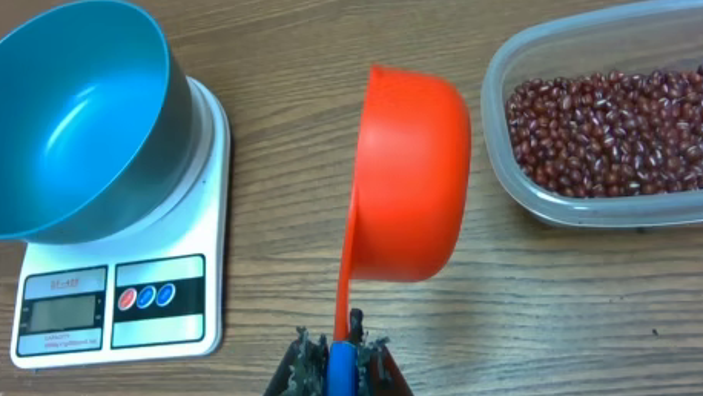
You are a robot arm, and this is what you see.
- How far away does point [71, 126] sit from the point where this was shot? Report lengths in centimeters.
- 37.4 cm.
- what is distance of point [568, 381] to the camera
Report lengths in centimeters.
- 26.7 cm.
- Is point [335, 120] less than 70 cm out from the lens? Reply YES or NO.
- YES.
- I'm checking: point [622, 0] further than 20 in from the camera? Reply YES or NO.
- NO.
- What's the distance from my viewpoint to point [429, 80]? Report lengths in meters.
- 0.133 m.
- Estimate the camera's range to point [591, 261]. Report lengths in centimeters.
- 28.7 cm.
